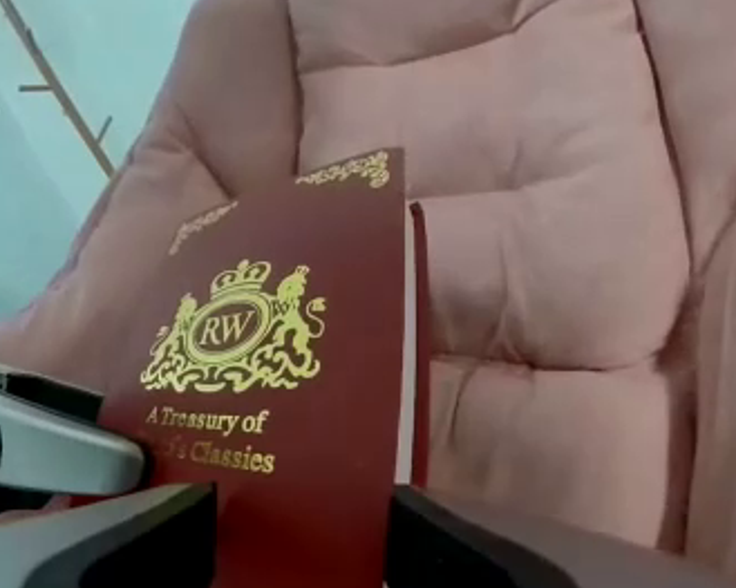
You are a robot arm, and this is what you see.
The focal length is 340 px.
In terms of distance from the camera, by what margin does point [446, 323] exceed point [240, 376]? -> around 7.1 in
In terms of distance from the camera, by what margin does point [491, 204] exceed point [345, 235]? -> around 6.1 in
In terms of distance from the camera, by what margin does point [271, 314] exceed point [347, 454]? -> around 1.0 in
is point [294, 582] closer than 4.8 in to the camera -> yes
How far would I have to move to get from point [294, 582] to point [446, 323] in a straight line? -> around 9.4 in
